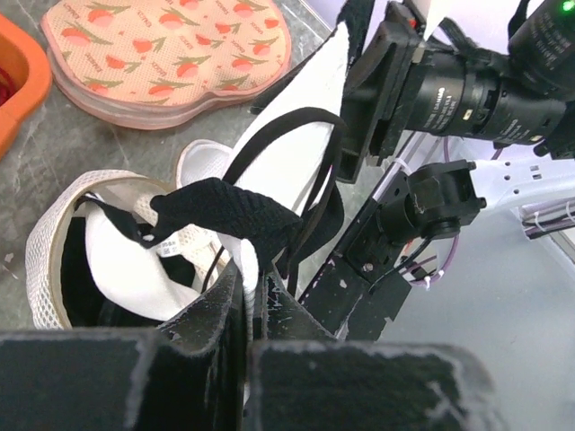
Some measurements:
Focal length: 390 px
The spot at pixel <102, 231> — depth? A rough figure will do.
Close to 0.29 meters.
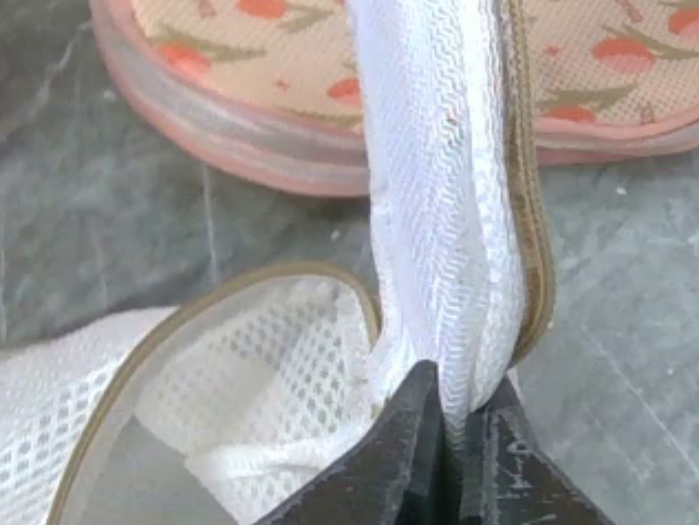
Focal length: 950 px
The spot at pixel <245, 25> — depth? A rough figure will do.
Close to 0.40 meters.
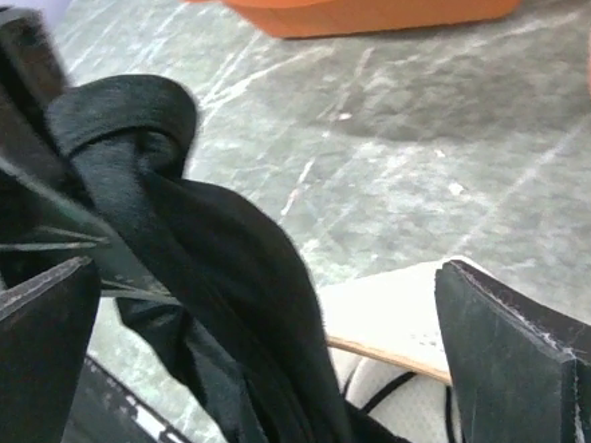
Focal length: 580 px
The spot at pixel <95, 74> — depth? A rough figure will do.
Close to 0.65 meters.
